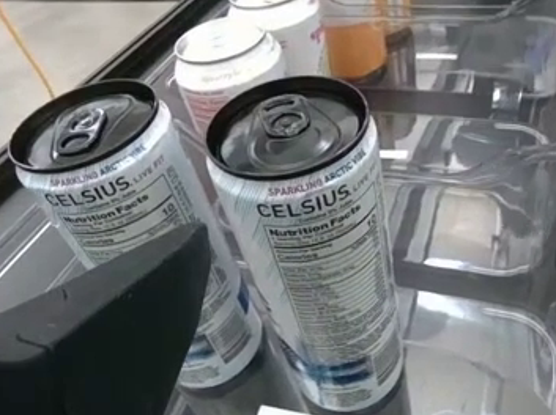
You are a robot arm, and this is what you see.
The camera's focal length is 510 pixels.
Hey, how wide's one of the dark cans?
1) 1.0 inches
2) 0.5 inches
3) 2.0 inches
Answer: 3)
